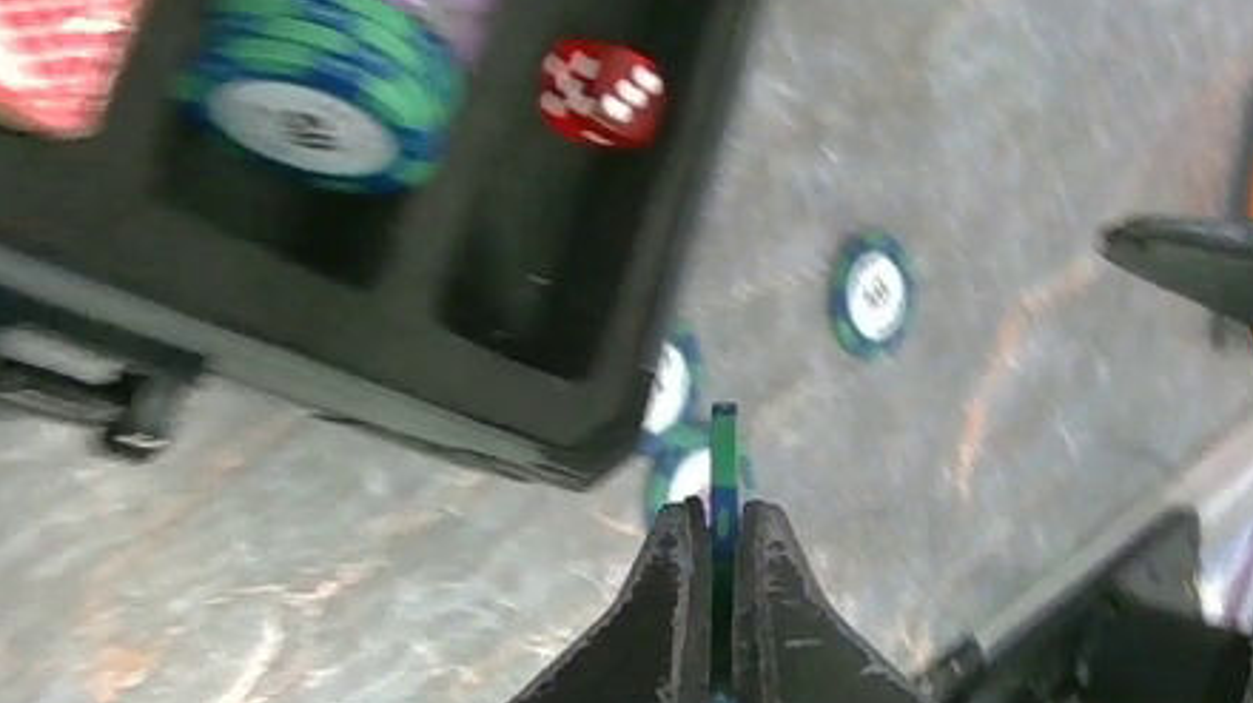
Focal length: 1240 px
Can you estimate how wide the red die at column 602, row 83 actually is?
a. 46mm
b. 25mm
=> b. 25mm
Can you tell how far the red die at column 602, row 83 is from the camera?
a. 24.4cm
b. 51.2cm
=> a. 24.4cm
